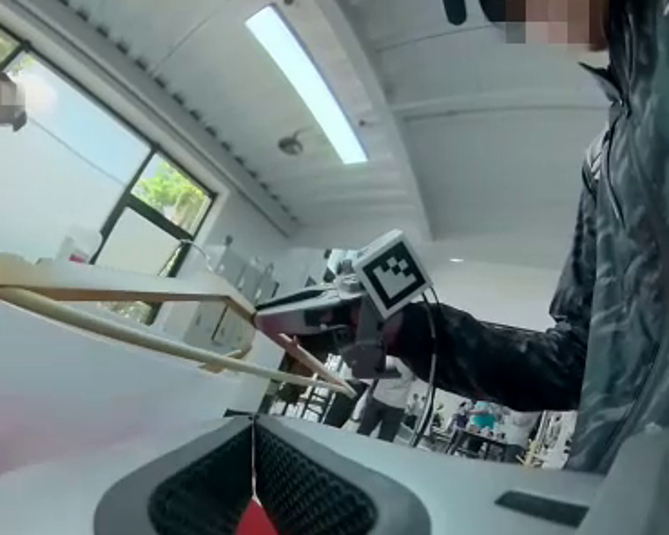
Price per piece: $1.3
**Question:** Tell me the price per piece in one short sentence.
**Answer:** The price per piece is $1.3.

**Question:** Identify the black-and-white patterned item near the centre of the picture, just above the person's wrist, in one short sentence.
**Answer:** It is a square fiducial marker on a white block.

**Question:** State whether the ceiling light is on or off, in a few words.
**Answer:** It is on.

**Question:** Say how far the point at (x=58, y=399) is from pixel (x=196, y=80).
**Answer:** Approximately 274 centimetres.

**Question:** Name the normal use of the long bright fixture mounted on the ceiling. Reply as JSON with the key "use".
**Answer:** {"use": "lighting the room"}

